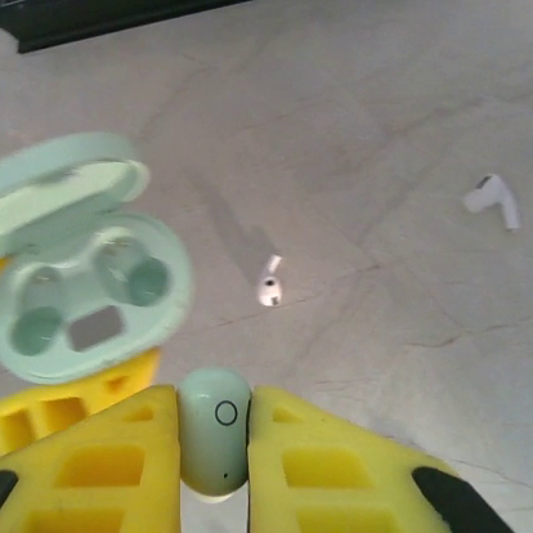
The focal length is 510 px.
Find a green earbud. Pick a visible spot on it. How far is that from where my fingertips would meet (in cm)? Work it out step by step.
Where the fingertips would meet: at (213, 416), depth ≈ 9.3 cm
Green earbud: at (214, 430), depth ≈ 8.3 cm
Ahead = object depth - fingertip depth = 8.3 - 9.3 = -1.0 cm
Right of the fingertips ≈ 0.0 cm
Down from the fingertips ≈ -0.1 cm
Straight-line distance = √(ahead² + right² + down²) = √((-1.0)² + 0.0² + (-0.1)²) = 1.0 cm
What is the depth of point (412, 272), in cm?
28.2
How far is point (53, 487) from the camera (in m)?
0.062
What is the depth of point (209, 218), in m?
0.340
